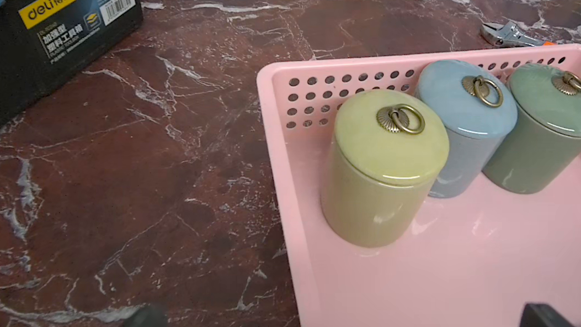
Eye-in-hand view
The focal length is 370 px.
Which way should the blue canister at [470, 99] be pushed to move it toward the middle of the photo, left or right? left
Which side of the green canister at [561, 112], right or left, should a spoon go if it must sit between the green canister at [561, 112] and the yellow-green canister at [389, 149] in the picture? left
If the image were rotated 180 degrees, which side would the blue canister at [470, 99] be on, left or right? left
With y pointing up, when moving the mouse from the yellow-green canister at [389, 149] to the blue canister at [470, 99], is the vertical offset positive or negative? positive
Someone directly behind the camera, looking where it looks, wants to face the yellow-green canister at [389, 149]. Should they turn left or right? right
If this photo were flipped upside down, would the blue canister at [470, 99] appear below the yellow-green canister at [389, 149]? yes
